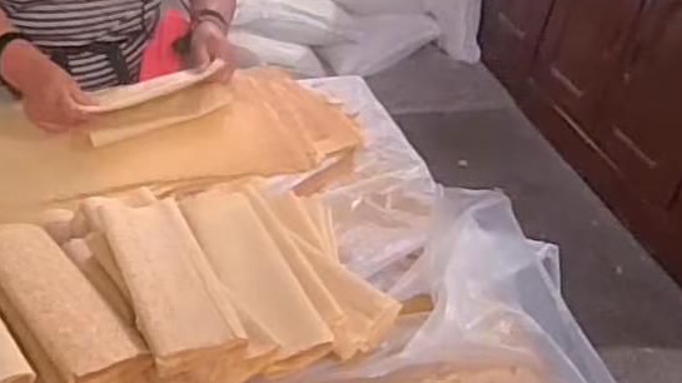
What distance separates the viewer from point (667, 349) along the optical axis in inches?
69.19

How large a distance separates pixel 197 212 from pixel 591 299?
1.279m

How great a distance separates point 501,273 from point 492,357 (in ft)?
0.430

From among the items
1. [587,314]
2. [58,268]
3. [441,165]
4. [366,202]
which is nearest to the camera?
[58,268]

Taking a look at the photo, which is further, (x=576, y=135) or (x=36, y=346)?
(x=576, y=135)

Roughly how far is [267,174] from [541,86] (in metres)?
1.365

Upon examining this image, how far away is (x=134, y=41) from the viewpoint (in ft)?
4.742

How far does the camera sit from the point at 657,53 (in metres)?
1.851

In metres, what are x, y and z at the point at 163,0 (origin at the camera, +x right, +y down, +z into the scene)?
(-0.365, -0.392, 1.475)

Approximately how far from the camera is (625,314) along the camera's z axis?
1838 millimetres

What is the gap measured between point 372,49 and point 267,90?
1.132 m

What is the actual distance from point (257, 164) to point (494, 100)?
1.320 metres

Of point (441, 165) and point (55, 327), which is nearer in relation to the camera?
point (55, 327)

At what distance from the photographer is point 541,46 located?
7.364ft

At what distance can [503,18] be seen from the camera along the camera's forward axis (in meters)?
2.377

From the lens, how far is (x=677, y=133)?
1836 mm

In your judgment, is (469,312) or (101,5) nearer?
(469,312)

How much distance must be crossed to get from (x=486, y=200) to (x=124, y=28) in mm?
829

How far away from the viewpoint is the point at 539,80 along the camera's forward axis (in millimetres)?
2252

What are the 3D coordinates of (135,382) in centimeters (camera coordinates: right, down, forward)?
(-21.0, 19.5, 74.4)

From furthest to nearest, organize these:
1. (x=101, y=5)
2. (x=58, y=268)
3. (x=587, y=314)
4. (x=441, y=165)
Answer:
1. (x=441, y=165)
2. (x=587, y=314)
3. (x=101, y=5)
4. (x=58, y=268)

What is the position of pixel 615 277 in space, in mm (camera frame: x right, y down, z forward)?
(670, 209, 1866)

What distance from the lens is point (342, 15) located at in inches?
91.28
